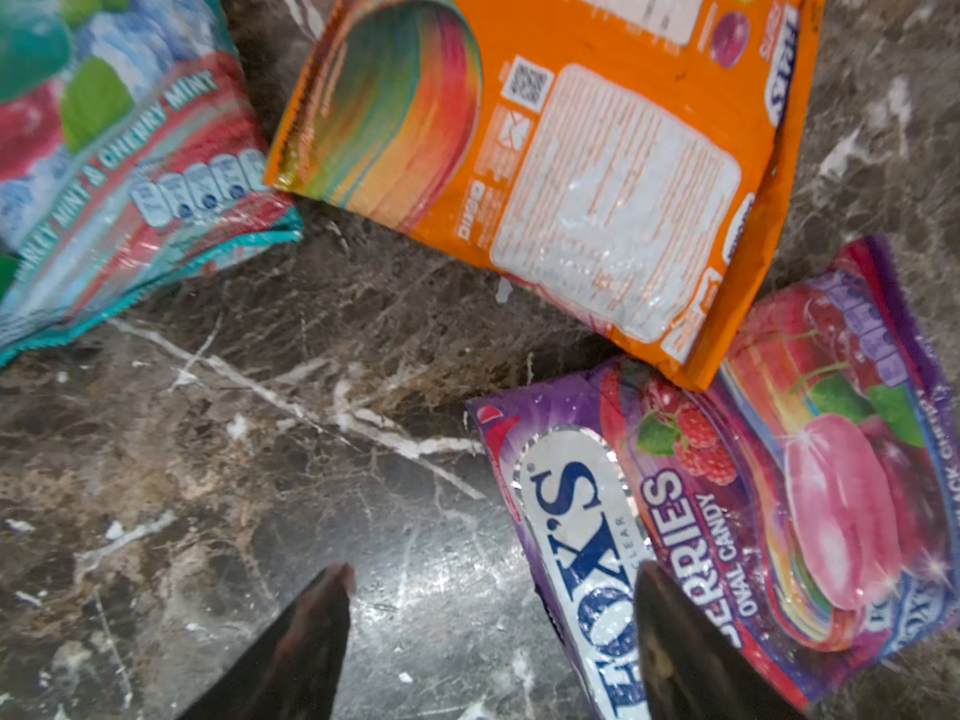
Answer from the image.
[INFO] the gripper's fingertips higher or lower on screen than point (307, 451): lower
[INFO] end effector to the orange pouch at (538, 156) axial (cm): 6
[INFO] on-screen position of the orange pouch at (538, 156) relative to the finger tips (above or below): above
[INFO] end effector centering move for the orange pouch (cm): 2 right and 8 up
